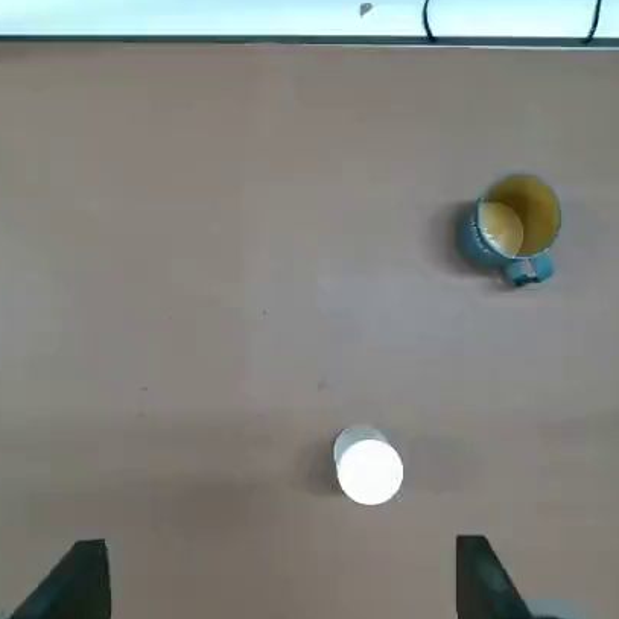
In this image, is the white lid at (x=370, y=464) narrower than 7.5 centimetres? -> Yes.
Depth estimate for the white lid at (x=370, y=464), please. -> Looks like 52.6 centimetres.
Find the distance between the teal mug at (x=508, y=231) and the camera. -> 64.3 centimetres or so.
